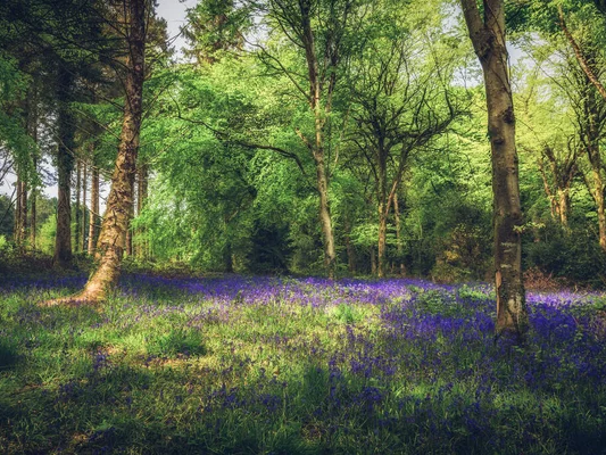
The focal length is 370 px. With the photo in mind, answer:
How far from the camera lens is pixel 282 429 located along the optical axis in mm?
2910

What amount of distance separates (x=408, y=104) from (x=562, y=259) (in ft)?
33.8

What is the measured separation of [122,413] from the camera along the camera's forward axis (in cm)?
313

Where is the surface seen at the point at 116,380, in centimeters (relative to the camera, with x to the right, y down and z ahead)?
(-199, 163, 386)

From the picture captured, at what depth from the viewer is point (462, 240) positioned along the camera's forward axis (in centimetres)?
1876

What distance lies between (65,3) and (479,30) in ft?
28.3

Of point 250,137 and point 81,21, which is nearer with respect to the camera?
point 81,21

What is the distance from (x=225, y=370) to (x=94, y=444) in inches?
62.7

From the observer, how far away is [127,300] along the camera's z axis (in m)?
7.51

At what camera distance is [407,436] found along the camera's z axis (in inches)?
119

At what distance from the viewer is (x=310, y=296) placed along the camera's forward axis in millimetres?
9237

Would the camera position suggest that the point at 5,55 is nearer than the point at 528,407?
No

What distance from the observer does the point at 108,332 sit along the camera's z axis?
5.45 m

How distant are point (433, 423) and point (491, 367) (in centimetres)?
173

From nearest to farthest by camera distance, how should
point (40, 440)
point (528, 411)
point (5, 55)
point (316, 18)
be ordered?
point (40, 440) < point (528, 411) < point (5, 55) < point (316, 18)

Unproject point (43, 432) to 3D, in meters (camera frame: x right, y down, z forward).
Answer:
(-2.06, 1.63, 2.86)

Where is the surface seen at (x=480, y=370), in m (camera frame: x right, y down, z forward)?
(2.12, 1.71, 4.46)

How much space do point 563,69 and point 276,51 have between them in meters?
15.6

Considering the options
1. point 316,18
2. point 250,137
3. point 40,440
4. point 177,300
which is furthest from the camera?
point 250,137

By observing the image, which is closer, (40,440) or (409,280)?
(40,440)

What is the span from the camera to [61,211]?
16.5 meters

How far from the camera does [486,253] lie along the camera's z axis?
19.2 meters

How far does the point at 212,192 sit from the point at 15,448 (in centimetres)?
1906
